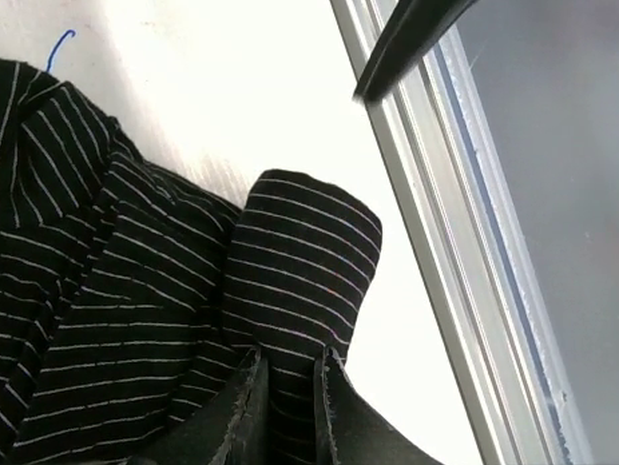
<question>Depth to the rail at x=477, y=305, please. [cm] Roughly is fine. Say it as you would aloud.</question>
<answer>twenty-seven centimetres</answer>
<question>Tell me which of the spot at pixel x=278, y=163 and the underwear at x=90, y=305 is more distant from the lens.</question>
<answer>the spot at pixel x=278, y=163</answer>
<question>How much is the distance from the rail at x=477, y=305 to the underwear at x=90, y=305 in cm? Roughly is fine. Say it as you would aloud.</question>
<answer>twenty centimetres</answer>
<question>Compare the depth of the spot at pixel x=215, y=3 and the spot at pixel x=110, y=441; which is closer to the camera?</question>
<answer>the spot at pixel x=110, y=441</answer>
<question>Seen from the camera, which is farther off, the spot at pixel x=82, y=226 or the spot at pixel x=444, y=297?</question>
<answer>the spot at pixel x=444, y=297</answer>
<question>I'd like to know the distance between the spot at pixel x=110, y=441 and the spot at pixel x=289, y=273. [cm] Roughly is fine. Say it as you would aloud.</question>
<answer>seven centimetres</answer>
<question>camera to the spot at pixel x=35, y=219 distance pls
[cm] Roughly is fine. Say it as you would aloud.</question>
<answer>fourteen centimetres</answer>
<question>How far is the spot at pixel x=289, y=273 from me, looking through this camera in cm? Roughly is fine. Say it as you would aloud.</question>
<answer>fifteen centimetres</answer>
